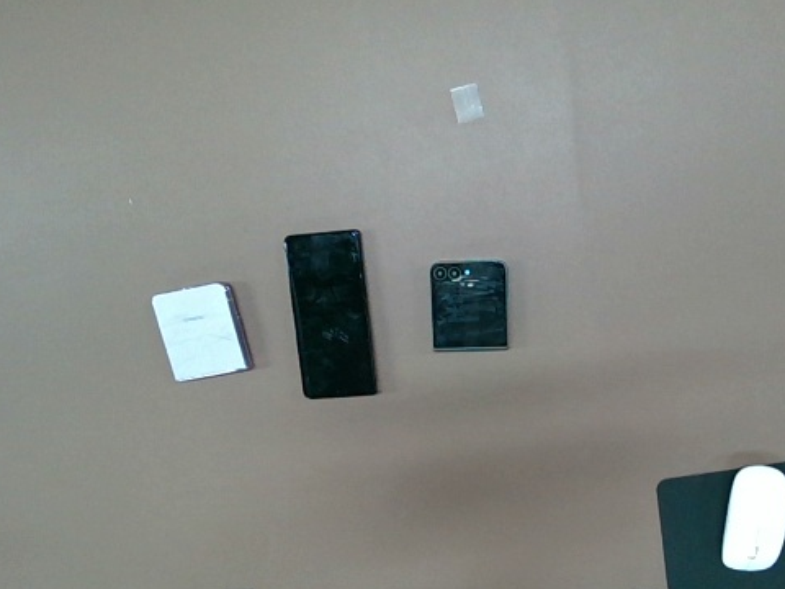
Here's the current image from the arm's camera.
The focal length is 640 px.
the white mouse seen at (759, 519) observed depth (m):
0.620
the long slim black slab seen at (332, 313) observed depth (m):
0.599
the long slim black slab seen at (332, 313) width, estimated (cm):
7.2
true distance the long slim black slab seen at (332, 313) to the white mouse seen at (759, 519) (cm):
46.0
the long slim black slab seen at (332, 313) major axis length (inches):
6.1
